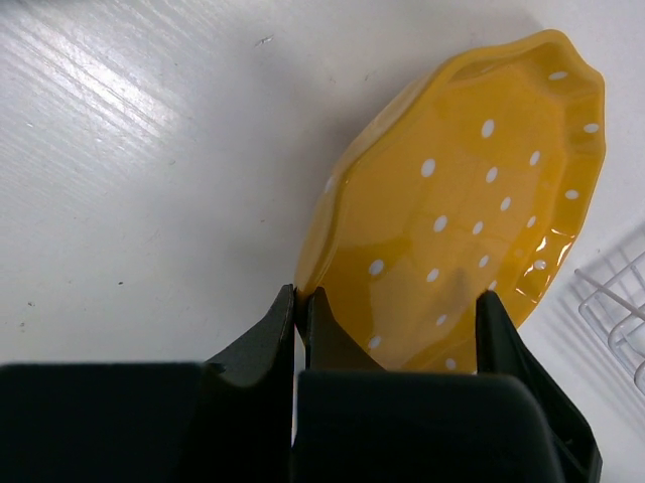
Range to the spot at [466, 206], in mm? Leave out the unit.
206
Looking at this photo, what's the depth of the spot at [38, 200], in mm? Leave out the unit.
185
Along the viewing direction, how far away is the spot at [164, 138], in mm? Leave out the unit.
182
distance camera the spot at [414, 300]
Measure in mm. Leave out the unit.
215
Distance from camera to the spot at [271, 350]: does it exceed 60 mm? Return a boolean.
True
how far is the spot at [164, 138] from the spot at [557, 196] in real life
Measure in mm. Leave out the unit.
220
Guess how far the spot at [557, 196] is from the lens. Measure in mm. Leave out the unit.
232
